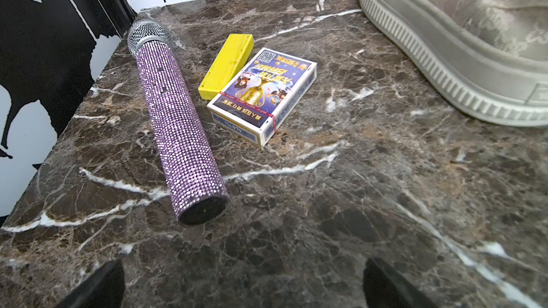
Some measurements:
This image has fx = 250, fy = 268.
Prompt: Assess: does a 5 centimetres forward motion of the gripper take the fingertips past the beige shoe?
Response: no

Prompt: The purple rhinestone microphone is the target. Which way does the beige shoe have to move in the image to reach it, right or left?
Response: left

Prompt: In the image, which vertical direction moves the gripper away from the beige shoe?
Response: down

